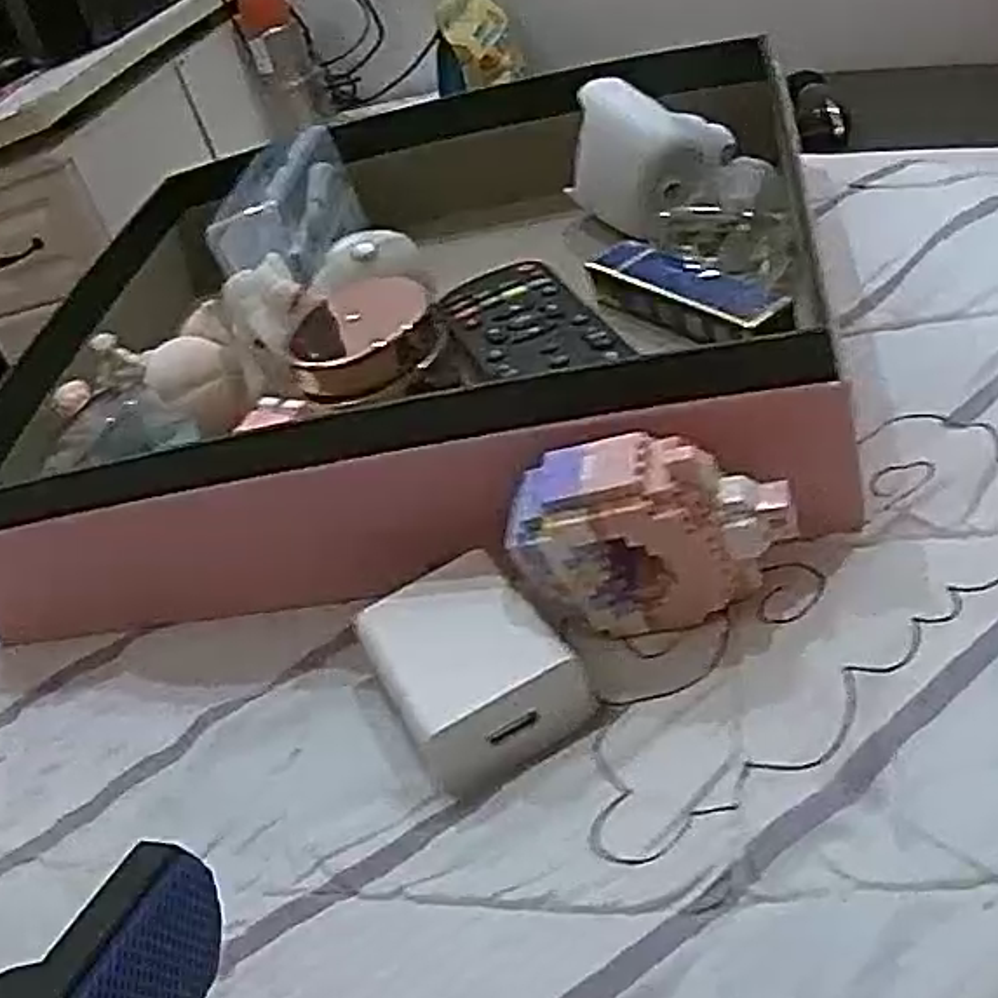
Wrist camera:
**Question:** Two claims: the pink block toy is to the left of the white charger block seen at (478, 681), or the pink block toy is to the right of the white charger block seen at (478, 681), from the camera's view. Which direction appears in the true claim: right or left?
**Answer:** Right

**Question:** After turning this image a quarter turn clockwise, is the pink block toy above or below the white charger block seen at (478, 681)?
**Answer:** Below

